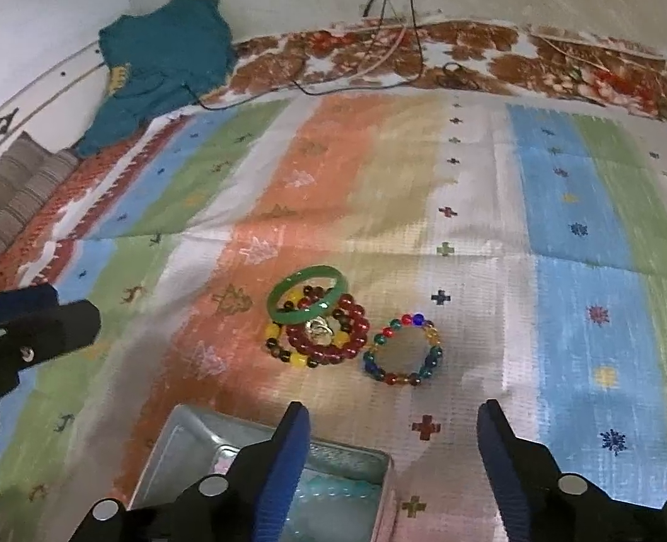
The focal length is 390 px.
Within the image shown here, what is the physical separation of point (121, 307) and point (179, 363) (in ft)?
0.43

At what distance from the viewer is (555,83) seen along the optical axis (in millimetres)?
623

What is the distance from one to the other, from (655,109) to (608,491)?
767 mm

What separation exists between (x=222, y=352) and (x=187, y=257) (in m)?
0.14

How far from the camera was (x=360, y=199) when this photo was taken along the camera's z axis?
434mm

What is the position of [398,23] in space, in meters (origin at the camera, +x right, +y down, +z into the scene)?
(0.134, -0.641, 0.839)

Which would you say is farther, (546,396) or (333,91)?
(333,91)

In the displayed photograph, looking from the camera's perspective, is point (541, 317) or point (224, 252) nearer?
point (541, 317)

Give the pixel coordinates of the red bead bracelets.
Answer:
[331,342]

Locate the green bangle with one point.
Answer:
[307,302]

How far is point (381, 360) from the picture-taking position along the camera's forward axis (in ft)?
0.96

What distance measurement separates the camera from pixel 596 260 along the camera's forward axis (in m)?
0.32

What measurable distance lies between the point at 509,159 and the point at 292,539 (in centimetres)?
47.7

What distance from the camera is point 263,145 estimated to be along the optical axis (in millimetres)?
572

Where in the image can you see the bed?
[591,210]

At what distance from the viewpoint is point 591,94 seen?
590 millimetres

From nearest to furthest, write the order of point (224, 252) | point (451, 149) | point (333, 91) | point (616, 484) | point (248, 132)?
point (616, 484), point (224, 252), point (451, 149), point (248, 132), point (333, 91)

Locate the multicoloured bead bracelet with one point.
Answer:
(403, 350)

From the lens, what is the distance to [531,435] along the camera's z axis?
22.1cm

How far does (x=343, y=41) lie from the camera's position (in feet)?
2.81

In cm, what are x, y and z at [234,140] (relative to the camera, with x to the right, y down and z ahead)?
(-17.0, -21.8, 61.0)
